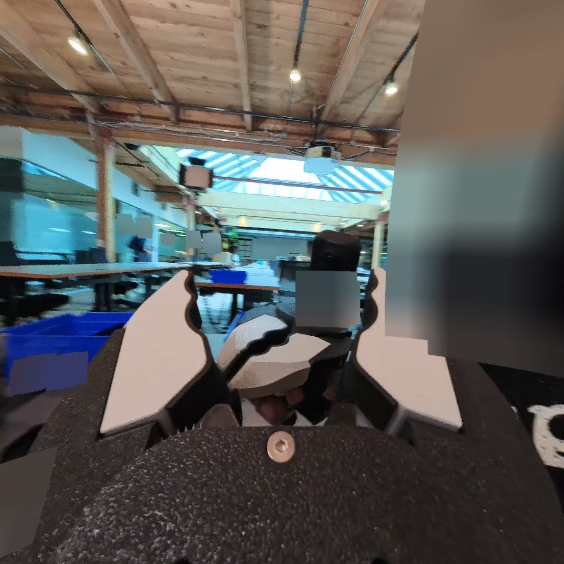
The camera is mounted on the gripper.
Operator: What distance is the surface at <387, 67> from the camera at? Roughly is fine. Write numbers in words.
Robot: three hundred one centimetres
Operator: depth of the surface at <170, 92>
Roughly is fine. Write numbers in words.
Robot: three hundred sixty-eight centimetres
Operator: Between the surface at <97, 120> and the surface at <387, 67>, what's the distance? Roughly is fine. Write numbers in words.
Robot: four hundred fifty centimetres
Operator: Based on this photo, what's the distance between the surface at <341, 527> and the surface at <365, 137>? Roughly is fine. Write numbers in words.
Robot: five hundred thirty-four centimetres
